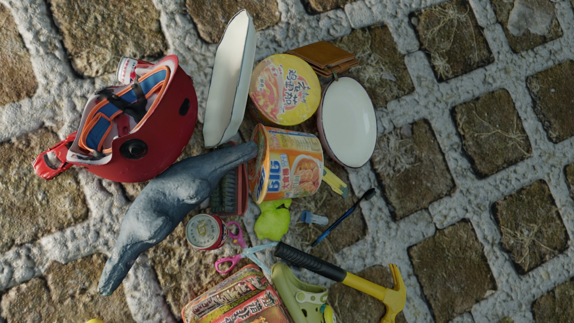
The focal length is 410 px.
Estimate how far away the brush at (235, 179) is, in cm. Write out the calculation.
Opposite edges: (229, 140), (229, 215)
Real span across the line of sight ≈ 14.5 cm
Apparent span = 215 - 140 = 75 px
Depth = focal length · real span / apparent span = 410 · 14.5 / 75 = 79.3 cm
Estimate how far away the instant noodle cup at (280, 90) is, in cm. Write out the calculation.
Opposite edges: (285, 53), (285, 126)
Real span across the line of sight ≈ 14.5 cm
Apparent span = 126 - 53 = 73 px
Depth = focal length · real span / apparent span = 410 · 14.5 / 73 = 81.4 cm
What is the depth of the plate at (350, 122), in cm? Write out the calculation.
Opposite edges: (347, 76), (346, 166)
Real span across the line of sight ≈ 18.7 cm
Apparent span = √((347 - 346)² + (166 - 76)²) = 90 px
Depth = focal length · real span / apparent span = 410 · 18.7 / 90 = 85.2 cm
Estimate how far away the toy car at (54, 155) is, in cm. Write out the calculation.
Opposite edges: (32, 164), (76, 135)
Real span across the line of sight ≈ 9.4 cm
Apparent span = √((76 - 32)² + (164 - 135)²) = 53 px
Depth = focal length · real span / apparent span = 410 · 9.4 / 53 = 72.7 cm
